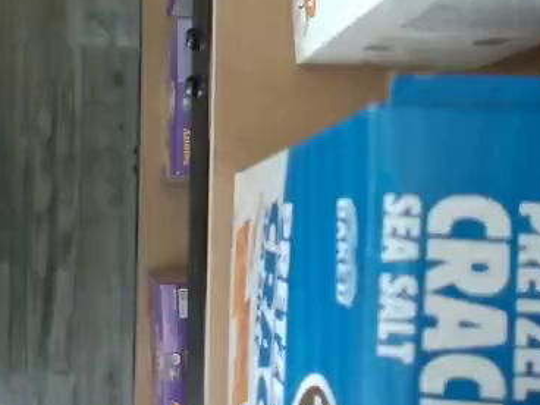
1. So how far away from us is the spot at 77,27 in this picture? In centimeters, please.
Close to 103 centimeters.
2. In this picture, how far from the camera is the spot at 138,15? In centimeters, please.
Roughly 104 centimeters from the viewpoint.
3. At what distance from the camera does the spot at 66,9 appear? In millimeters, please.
I'd estimate 1028 millimeters.
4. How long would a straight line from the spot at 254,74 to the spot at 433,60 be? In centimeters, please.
About 7 centimeters, straight-line.
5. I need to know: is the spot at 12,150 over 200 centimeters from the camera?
nope
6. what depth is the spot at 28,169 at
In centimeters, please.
Approximately 102 centimeters.
